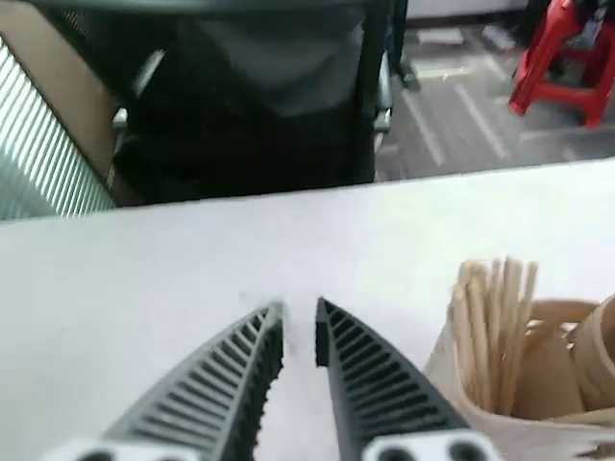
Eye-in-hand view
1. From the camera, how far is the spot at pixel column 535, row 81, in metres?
~1.69 m
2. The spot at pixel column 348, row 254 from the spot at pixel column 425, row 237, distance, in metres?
~0.08 m
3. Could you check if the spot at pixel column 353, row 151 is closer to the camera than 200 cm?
Yes
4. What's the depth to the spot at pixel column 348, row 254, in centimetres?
~45 cm
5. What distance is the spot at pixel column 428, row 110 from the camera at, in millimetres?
~1780 mm
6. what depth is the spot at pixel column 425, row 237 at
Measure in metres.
~0.46 m
